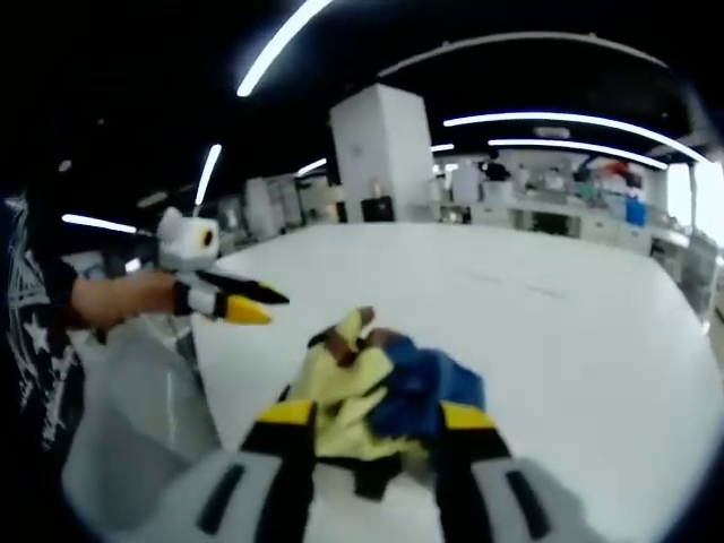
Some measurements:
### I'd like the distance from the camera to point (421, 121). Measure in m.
2.802 metres

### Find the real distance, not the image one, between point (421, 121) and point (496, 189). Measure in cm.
174.3 centimetres

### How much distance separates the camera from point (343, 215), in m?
3.617 metres

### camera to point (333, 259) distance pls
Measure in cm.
83.5 centimetres

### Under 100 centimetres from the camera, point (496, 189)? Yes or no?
no

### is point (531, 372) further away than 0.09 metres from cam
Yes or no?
yes

